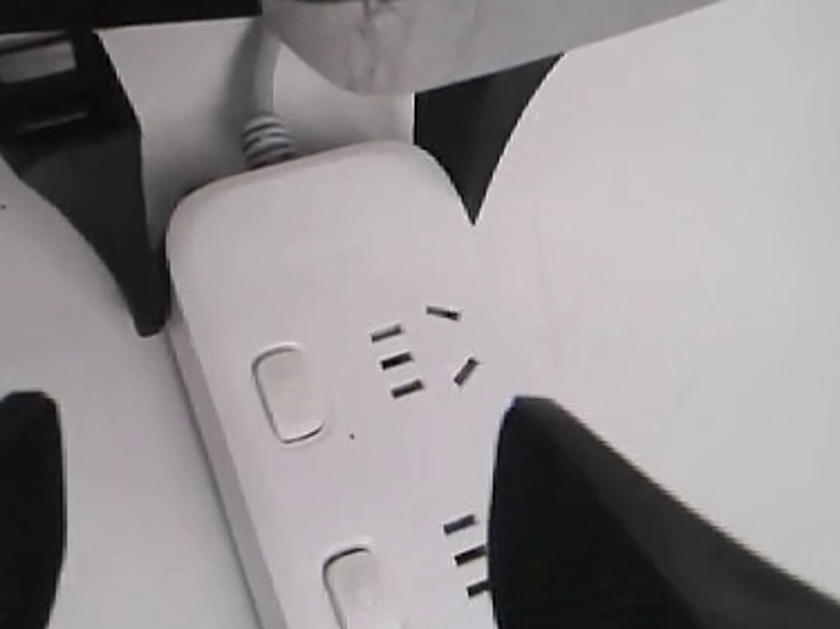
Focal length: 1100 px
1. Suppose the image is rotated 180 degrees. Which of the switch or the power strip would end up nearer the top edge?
the switch
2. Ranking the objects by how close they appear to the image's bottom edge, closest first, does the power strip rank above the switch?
no
